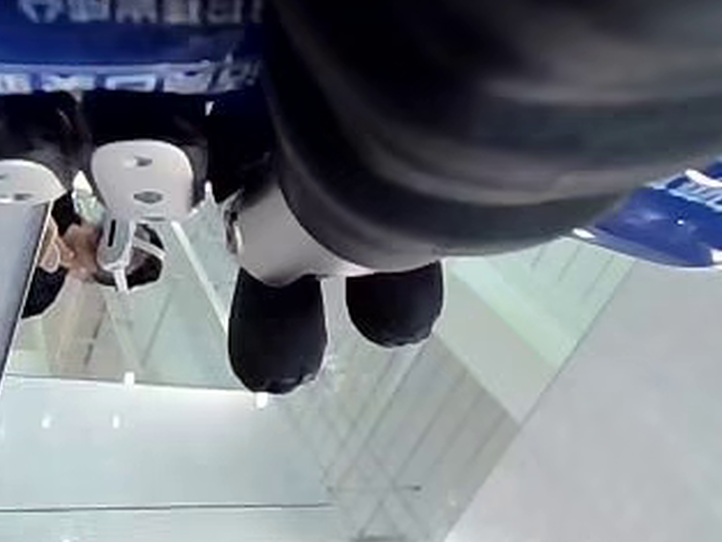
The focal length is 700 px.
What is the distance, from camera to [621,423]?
1.003m

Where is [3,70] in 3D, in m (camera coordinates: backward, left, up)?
(-0.068, 0.038, 0.021)

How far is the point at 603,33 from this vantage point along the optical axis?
0.177 ft

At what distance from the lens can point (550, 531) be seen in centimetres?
107.4

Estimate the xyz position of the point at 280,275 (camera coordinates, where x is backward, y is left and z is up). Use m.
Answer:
(-0.115, 0.014, -0.001)

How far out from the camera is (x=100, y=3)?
6.7cm

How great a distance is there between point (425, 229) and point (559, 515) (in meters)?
1.076

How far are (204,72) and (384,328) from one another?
0.292 ft

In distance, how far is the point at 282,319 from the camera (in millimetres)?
125

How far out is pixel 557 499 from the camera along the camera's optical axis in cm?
103.2

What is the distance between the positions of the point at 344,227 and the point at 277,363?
0.051 m

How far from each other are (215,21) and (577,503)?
3.614ft

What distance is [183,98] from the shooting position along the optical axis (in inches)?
3.27

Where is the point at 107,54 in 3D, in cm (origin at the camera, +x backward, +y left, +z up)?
(-7.3, 2.8, 2.4)

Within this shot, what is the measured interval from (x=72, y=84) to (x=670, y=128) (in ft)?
0.204

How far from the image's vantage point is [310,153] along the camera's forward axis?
7.3 cm

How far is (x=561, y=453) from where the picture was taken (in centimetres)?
97.7

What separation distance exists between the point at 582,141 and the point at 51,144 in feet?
0.217
